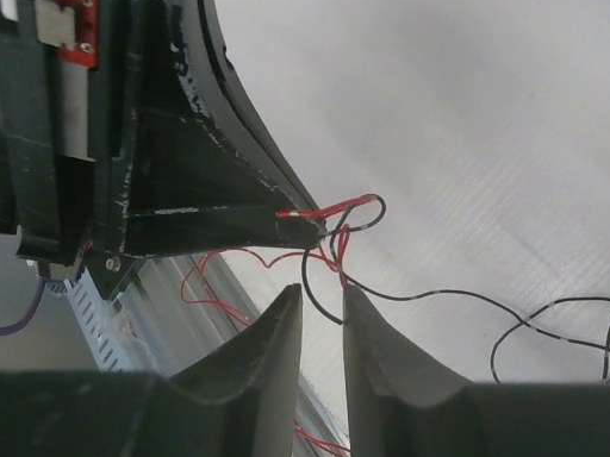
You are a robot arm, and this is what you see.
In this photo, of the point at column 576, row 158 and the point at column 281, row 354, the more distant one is the point at column 576, row 158.
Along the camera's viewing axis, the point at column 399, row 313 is 0.269 m out.
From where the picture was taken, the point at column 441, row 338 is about 0.254 m away.
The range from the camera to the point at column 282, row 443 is 0.098 m.
